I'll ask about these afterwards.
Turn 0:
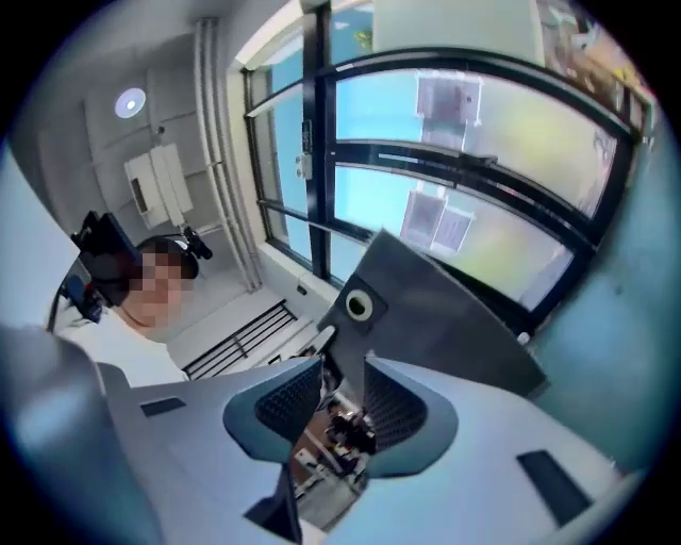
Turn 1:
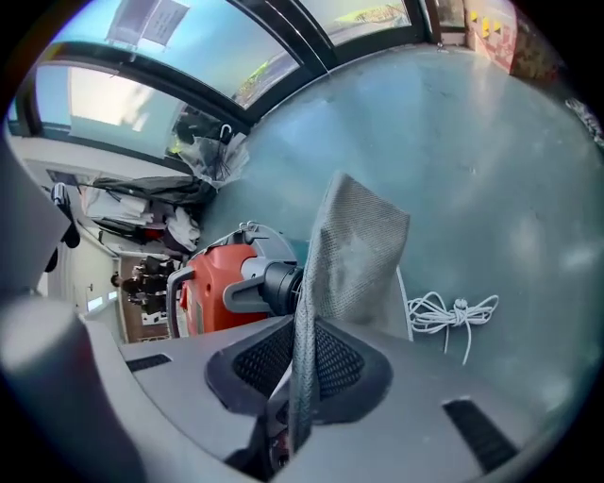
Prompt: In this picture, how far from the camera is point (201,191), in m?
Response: 1.12m

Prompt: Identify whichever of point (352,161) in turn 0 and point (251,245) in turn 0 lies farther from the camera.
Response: point (251,245) in turn 0

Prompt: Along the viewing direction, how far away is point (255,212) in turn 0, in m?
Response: 2.69m

